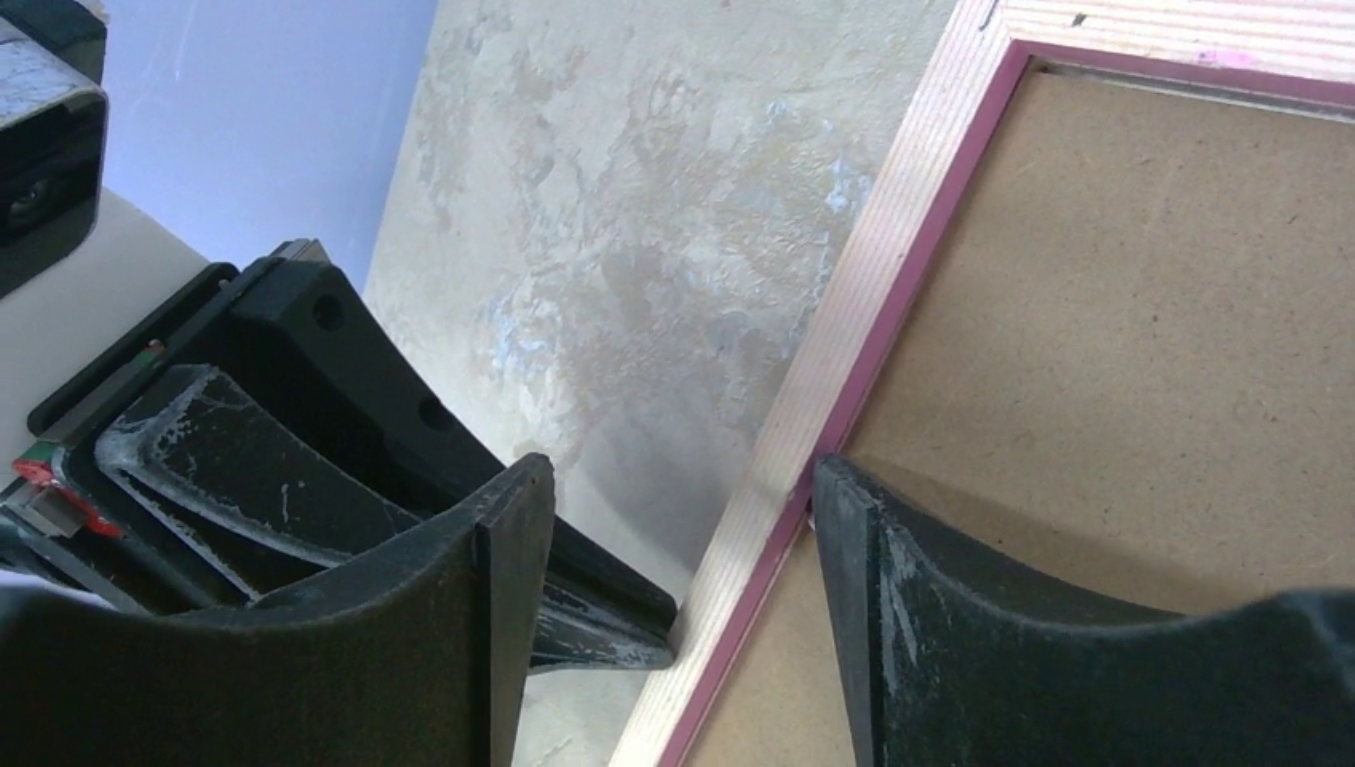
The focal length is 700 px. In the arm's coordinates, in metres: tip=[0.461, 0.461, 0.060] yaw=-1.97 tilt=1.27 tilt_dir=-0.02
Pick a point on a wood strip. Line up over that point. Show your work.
Wood strip: pixel (1282, 39)
Going straight down, the gripper lands at: (774, 472)
Gap right in the picture ≈ 0.104 m
Gap up in the picture ≈ 0.058 m
Picture right, in the arm's axes = (cos(yaw), sin(yaw)) = (cos(-1.97), sin(-1.97)) = (-0.389, -0.921)
Picture up, in the arm's axes = (-sin(yaw), cos(yaw)) = (0.921, -0.389)
Move = gap right · picture right + gap up · picture up = 0.104 · (-0.389, -0.921) + 0.058 · (0.921, -0.389) = (0.013, -0.118) m
Goal = tip + move = (0.461, 0.461) + (0.013, -0.118) = (0.474, 0.343) m
Length of the move = √(0.013² + (-0.118)²) = 0.119 m
Lined up before the move (within 0.02 m)? 0.119 ≥ 0.02, so no
